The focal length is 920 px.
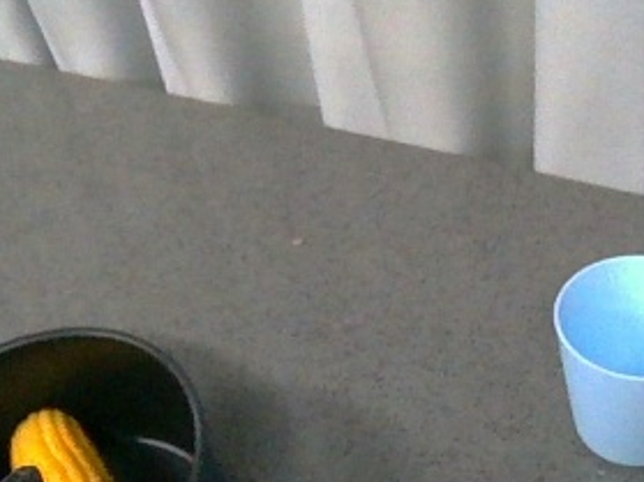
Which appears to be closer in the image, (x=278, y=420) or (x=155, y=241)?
(x=278, y=420)

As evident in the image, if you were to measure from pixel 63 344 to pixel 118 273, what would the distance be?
176mm

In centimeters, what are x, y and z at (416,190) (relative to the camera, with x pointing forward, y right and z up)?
(65.0, 6.7, 3.5)

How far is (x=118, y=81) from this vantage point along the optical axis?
2.786 ft

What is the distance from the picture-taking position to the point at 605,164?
23.70 inches

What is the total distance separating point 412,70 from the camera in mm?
641

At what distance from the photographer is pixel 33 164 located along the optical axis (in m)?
0.767

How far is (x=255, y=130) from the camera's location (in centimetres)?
74.9

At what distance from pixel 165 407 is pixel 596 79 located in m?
0.320

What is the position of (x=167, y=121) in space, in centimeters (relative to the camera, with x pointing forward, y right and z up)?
(78.3, -12.9, 10.0)

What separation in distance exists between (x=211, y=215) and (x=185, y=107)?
0.162 metres

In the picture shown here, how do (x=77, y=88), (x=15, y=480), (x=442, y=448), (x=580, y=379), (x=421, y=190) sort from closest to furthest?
(x=15, y=480) < (x=580, y=379) < (x=442, y=448) < (x=421, y=190) < (x=77, y=88)

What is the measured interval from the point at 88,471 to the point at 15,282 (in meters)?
0.245

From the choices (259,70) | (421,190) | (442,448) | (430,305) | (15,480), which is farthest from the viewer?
(259,70)

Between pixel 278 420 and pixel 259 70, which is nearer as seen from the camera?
pixel 278 420

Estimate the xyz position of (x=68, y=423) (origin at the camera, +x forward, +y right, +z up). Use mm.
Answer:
(482, -133, -96)

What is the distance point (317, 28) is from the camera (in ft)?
2.171

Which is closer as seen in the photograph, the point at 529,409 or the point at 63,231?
the point at 529,409

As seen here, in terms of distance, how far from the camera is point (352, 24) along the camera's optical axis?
2.099 feet

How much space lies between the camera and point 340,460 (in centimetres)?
48.5

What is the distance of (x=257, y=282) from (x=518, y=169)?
20.1 cm

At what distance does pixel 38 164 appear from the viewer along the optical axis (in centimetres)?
76.6

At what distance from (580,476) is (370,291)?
0.183m
